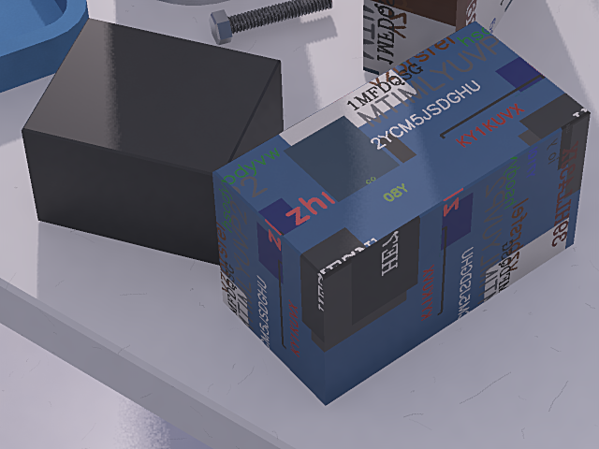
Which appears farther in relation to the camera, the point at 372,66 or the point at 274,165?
the point at 372,66

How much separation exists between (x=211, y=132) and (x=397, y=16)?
0.346ft

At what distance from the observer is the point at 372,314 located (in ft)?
2.214

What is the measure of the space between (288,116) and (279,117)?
0.113 feet

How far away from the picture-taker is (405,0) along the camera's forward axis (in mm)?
765

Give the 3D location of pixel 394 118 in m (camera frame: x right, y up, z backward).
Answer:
(0.033, 0.037, -0.686)

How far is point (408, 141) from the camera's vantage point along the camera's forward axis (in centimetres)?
67.8

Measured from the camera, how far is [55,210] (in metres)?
0.746

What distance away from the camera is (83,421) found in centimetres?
184.4

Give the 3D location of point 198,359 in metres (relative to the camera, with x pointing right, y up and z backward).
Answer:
(-0.037, -0.049, -0.709)

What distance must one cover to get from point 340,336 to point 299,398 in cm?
3.9

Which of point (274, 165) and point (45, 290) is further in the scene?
point (45, 290)

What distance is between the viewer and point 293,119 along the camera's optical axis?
78.8 centimetres

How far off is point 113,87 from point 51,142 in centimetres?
3.3

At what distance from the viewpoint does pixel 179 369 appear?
70.7 cm

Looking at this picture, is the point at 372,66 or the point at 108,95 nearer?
the point at 108,95

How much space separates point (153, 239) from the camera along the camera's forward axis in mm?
739
